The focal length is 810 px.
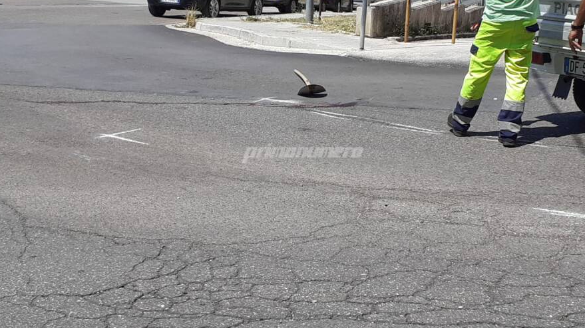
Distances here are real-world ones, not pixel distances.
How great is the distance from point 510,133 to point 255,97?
347 centimetres

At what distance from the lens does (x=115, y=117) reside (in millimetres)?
8534

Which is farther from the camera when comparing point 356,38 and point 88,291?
point 356,38

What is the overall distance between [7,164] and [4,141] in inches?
33.0

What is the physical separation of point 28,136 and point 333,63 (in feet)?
21.5

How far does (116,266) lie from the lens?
4587 mm

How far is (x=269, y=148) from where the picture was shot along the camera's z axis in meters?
7.26

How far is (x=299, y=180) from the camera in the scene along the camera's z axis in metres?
6.28

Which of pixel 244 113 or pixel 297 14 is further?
pixel 297 14

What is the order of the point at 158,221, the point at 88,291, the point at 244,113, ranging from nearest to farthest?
the point at 88,291 < the point at 158,221 < the point at 244,113

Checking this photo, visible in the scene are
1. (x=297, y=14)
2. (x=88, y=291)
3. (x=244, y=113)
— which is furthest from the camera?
(x=297, y=14)

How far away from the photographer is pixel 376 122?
8.35 metres

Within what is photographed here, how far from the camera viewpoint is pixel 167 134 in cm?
778

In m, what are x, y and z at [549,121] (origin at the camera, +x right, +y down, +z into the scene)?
(2.71, -0.45, 8.54)

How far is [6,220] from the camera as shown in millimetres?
5326

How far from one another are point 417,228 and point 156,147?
2.92 metres

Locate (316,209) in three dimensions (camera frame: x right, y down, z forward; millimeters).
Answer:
(164, 311, 5562)

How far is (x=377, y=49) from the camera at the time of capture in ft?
49.4

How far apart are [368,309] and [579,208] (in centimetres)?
228

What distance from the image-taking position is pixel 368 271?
4.51 meters

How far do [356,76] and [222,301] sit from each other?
7.92 metres

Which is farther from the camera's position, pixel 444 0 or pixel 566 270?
pixel 444 0

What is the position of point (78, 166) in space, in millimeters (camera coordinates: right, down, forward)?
(-1737, 24, 6637)
